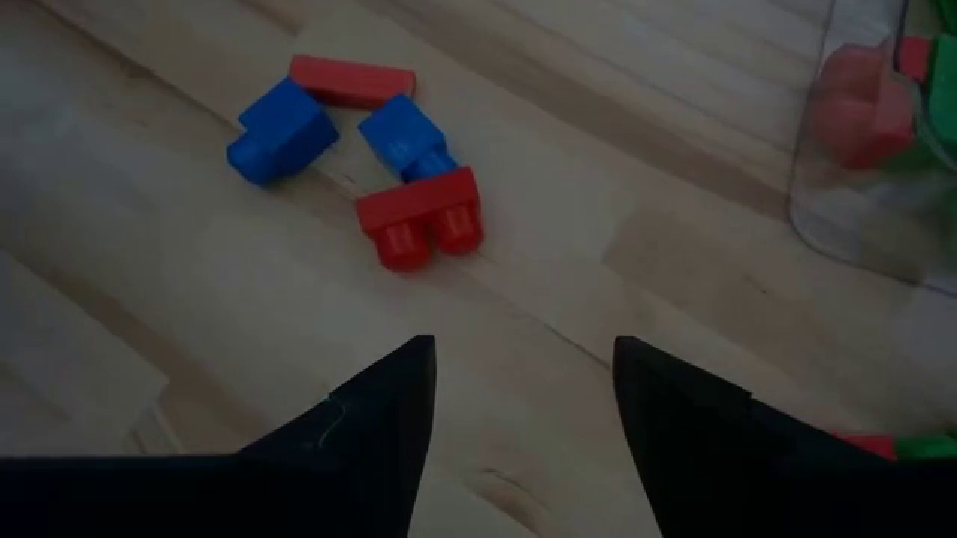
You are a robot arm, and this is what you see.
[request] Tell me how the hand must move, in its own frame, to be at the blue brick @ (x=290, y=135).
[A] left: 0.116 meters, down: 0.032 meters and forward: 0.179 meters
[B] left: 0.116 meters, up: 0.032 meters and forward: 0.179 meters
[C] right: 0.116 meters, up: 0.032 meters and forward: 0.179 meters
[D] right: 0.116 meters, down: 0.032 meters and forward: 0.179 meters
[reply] B
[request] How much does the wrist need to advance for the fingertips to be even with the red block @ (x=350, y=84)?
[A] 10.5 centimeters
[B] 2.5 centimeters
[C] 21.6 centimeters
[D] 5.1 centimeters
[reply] C
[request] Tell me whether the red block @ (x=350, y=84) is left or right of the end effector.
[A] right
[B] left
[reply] B
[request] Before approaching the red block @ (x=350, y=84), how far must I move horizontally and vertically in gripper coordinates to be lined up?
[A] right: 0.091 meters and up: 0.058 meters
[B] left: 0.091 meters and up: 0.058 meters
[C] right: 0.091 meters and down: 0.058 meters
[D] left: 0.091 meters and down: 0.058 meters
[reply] B
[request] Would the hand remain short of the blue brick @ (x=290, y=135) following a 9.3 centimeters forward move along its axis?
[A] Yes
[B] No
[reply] A
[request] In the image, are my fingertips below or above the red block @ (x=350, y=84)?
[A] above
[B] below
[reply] B
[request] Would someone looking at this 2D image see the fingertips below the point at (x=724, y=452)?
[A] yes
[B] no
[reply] B
